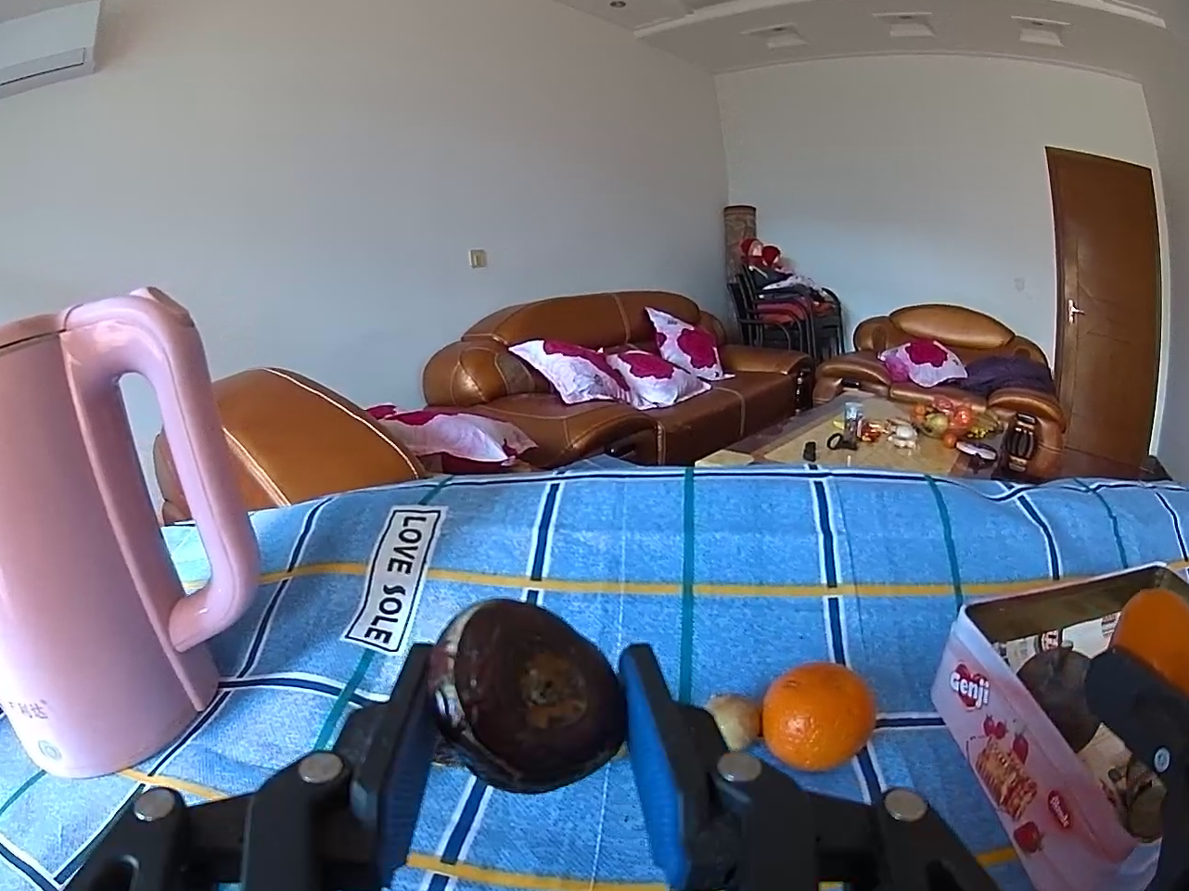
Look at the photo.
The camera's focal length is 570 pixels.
**Question:** Verify: width of the dark wrinkled fruit near [528, 704] > 2 centimeters? Reply YES or NO.
**Answer:** YES

**Question:** What's the depth of the dark wrinkled fruit near [528, 704] in this frame?
**Answer:** The depth is 9.8 centimeters.

